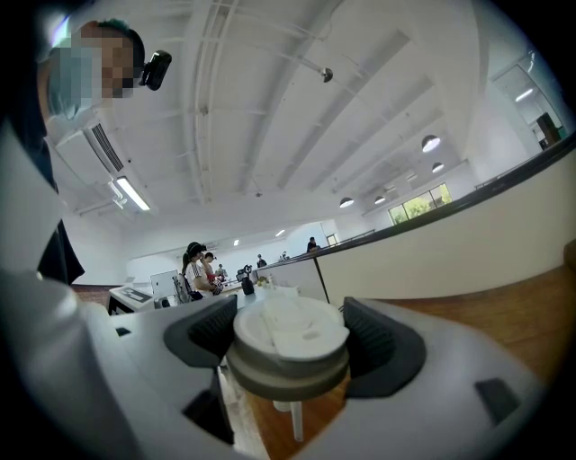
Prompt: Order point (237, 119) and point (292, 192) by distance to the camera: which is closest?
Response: Point (237, 119), it seems.

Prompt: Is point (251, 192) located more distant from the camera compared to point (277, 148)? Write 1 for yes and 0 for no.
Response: 1

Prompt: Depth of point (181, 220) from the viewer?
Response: Roughly 10.9 ft.

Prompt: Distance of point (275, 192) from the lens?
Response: 15.7 ft, roughly.

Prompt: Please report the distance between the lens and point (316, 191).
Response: Estimated at 18.1 ft.

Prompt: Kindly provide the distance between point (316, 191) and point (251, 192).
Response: I get 8.7 ft.

